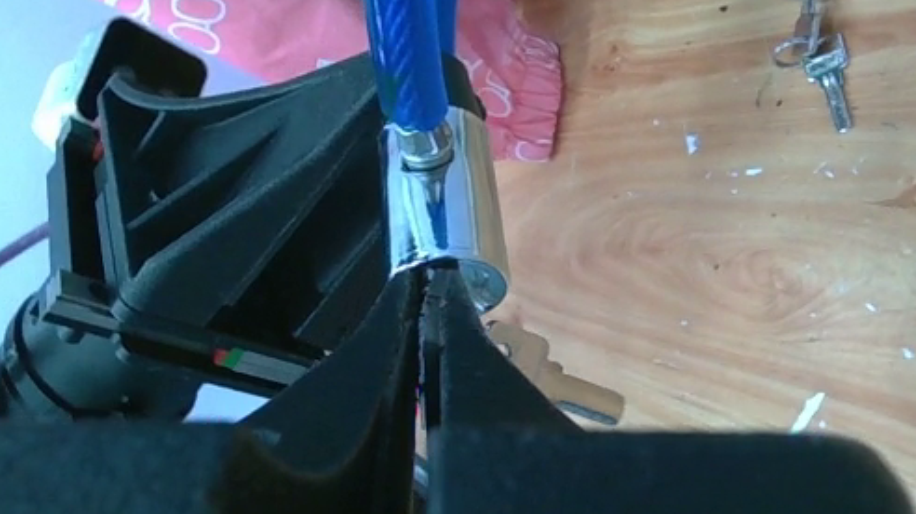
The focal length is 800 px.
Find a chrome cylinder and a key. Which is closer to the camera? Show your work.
Chrome cylinder: pixel (445, 224), depth ≈ 14.9 cm
Key: pixel (823, 66), depth ≈ 32.4 cm
Depths: 14.9 < 32.4
Answer: chrome cylinder
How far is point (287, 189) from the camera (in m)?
0.18
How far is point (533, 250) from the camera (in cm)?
49.2
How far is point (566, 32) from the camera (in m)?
0.49
